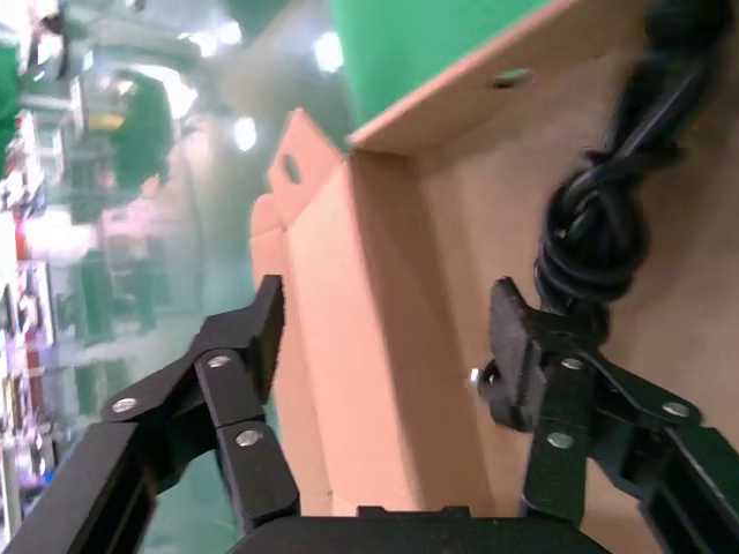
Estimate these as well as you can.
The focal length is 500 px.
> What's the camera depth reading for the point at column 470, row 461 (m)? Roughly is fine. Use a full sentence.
Relative to the camera, the point at column 470, row 461 sits at a depth of 0.29 m.
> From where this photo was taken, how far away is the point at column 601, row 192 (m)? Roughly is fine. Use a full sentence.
The point at column 601, row 192 sits 0.20 m from the camera.
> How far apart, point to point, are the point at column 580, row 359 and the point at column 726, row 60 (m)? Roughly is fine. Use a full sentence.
The segment joining the point at column 580, row 359 and the point at column 726, row 60 has a length of 0.14 m.
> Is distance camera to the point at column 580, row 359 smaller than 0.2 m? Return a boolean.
true
